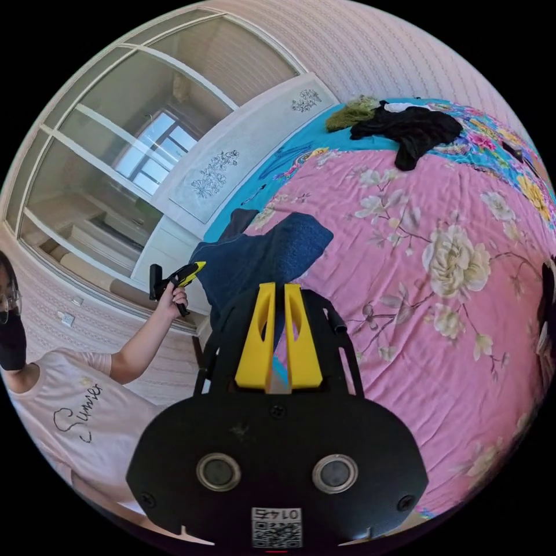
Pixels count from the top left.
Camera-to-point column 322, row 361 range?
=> The camera is 0.065 m from point column 322, row 361.
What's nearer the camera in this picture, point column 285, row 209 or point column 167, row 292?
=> Point column 167, row 292 sits closer.
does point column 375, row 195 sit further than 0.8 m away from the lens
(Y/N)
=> N
